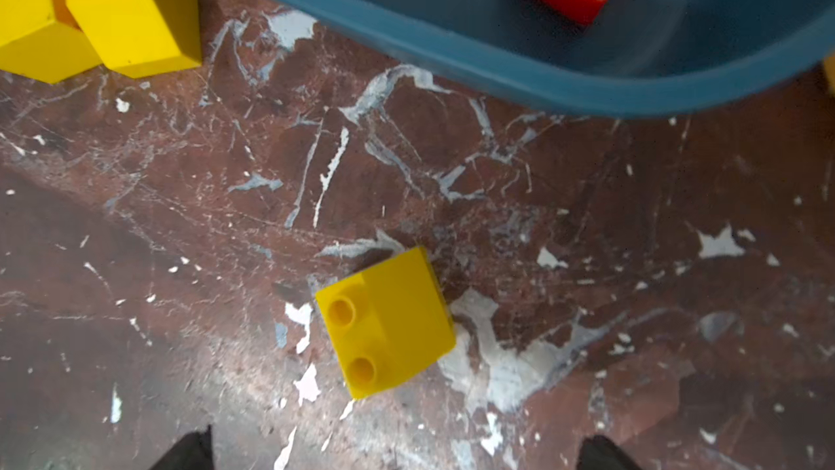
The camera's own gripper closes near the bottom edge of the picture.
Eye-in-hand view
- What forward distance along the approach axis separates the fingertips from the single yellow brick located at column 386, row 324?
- 3.6 cm
